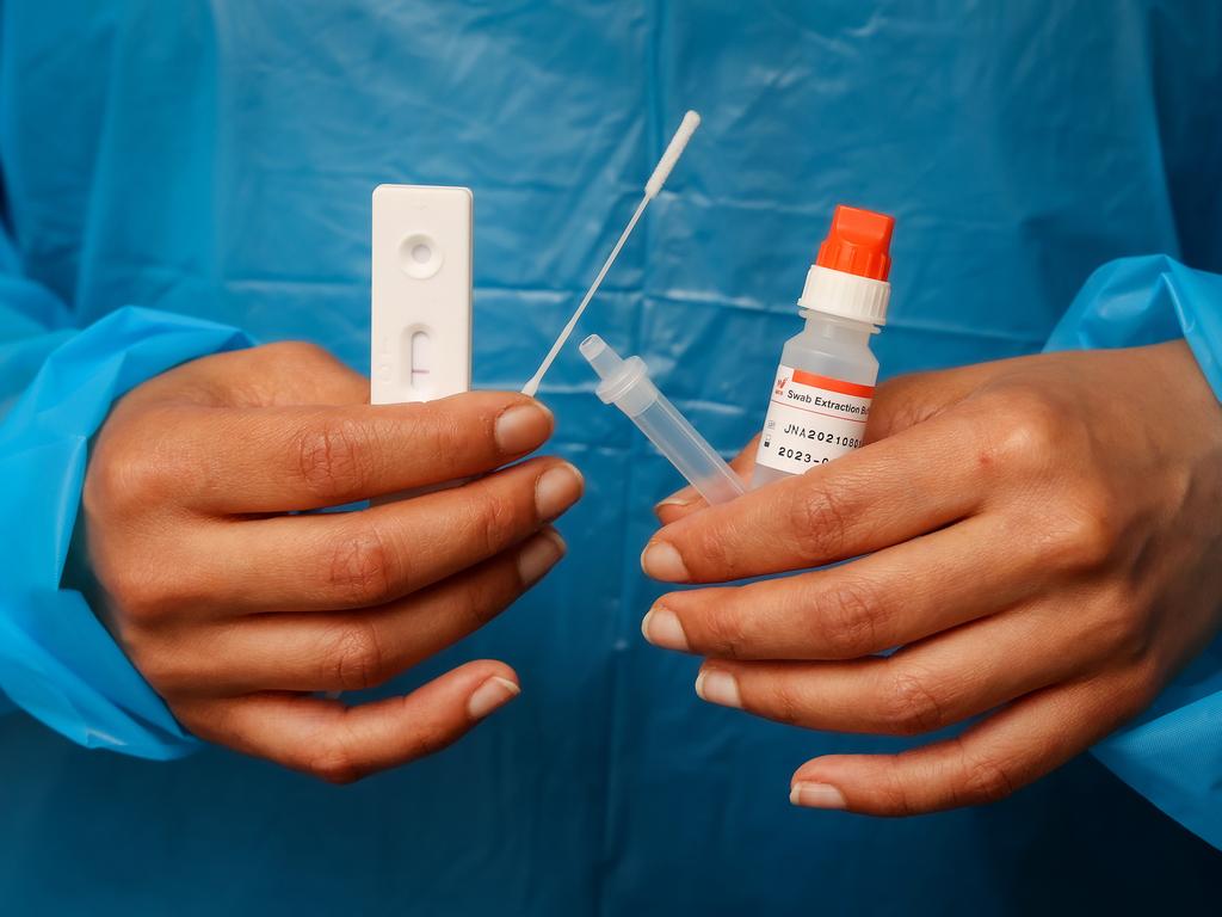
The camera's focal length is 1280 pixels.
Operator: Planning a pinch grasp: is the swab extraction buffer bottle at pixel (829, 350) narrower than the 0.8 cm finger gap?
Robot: No
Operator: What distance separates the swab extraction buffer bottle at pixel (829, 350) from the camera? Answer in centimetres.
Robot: Roughly 25.7 cm
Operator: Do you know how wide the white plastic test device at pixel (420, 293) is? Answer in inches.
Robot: Roughly 0.8 in
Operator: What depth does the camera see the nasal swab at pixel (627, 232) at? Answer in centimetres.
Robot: Roughly 25.9 cm
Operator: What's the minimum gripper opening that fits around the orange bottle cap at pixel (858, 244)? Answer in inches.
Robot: Roughly 0.6 in
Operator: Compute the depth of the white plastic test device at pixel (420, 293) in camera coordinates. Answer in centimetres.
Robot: Roughly 25.1 cm
